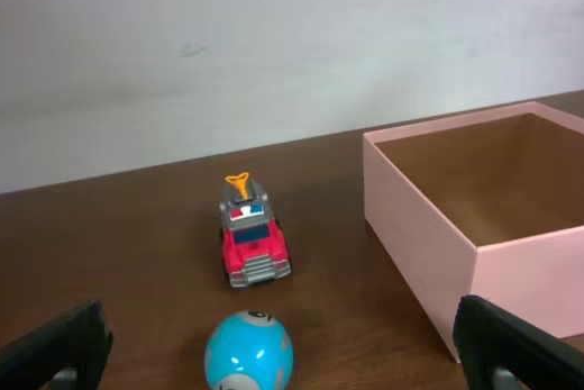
<question>Length of the red toy truck? Round it.</question>
<answer>I make the red toy truck about 11 cm.</answer>
<question>How wide must the gripper open to fit around the red toy truck? Round it.</question>
<answer>Around 5 cm, I'd say.</answer>
<question>Which of the red toy truck or the blue ball is the shorter distance from the camera?</question>
<answer>the blue ball</answer>
